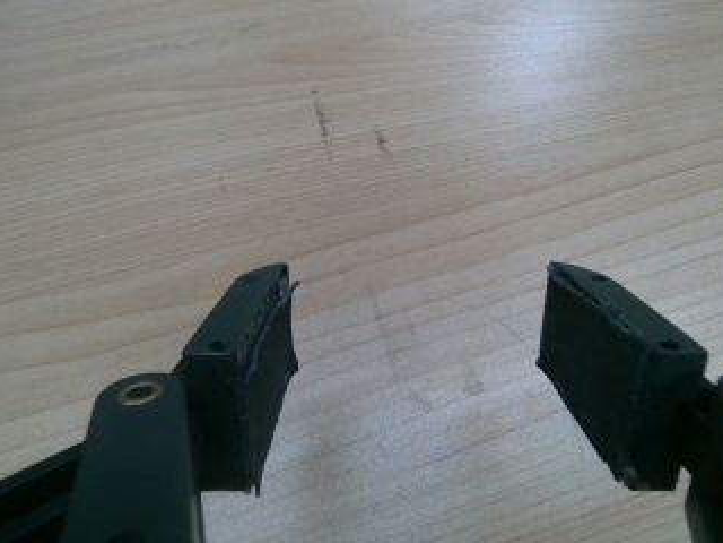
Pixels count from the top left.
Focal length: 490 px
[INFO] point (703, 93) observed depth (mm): 200
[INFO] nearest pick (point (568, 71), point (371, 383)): point (371, 383)
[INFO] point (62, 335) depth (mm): 155
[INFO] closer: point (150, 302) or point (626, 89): point (150, 302)
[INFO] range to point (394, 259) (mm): 165
